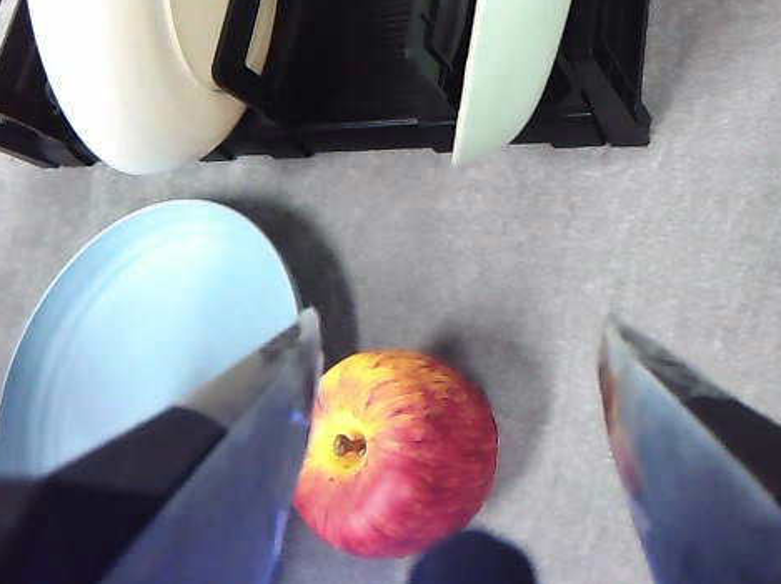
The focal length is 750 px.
side offset from the gripper to the apple at pixel x=400, y=453 (cm; count right as positive) = -1.9
the plate rack at pixel x=350, y=47 lateral displacement relative to the gripper (cm; use signs: + is right) = -5.8
Image vertical correction to aim the jaws at the apple at pixel x=400, y=453 = down
